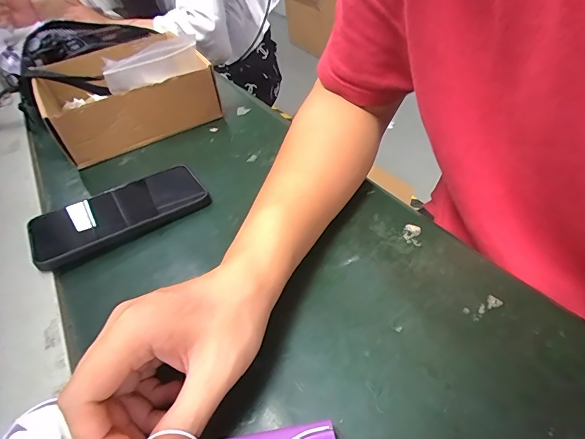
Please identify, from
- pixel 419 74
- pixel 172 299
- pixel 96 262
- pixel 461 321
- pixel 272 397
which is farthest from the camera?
pixel 96 262

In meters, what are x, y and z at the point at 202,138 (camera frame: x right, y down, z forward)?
(-0.116, -0.103, 0.488)

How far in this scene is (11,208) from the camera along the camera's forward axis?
402 millimetres

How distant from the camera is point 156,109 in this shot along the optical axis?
0.470 m

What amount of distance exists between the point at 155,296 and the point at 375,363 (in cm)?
14.4

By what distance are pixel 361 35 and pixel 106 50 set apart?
0.402 m

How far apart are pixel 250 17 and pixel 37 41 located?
51.6 centimetres

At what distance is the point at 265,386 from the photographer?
0.805ft

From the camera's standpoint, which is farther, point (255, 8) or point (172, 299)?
point (255, 8)

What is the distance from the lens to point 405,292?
284 millimetres

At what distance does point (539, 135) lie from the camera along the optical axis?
24.9 cm

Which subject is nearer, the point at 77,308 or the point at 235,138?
the point at 77,308

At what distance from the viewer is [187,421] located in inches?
7.79

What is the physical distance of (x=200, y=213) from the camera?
382 mm

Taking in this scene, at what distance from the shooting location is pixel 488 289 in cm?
28.0

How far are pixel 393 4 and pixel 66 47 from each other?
528 mm

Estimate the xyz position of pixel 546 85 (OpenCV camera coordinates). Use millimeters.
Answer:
(153, -81, 228)

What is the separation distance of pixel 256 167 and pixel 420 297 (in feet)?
0.763

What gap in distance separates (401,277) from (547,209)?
0.111 m

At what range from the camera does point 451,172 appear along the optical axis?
0.317 metres

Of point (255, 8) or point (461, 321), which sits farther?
point (255, 8)

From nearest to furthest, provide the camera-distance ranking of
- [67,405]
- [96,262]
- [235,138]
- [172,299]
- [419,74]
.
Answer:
[67,405] → [172,299] → [419,74] → [96,262] → [235,138]

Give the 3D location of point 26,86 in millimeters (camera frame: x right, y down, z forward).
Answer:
(-346, -173, 494)
